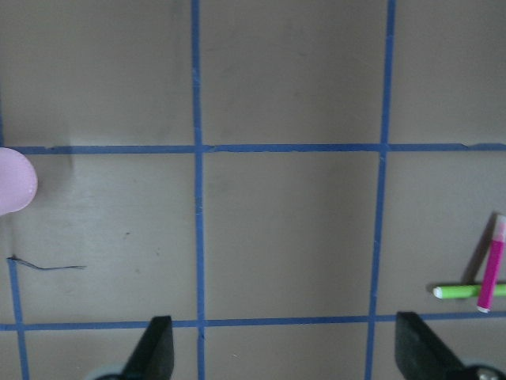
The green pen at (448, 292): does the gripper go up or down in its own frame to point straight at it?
down
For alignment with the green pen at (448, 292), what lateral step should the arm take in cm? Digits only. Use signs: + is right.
25.2
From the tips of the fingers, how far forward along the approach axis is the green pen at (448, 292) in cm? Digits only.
33.0
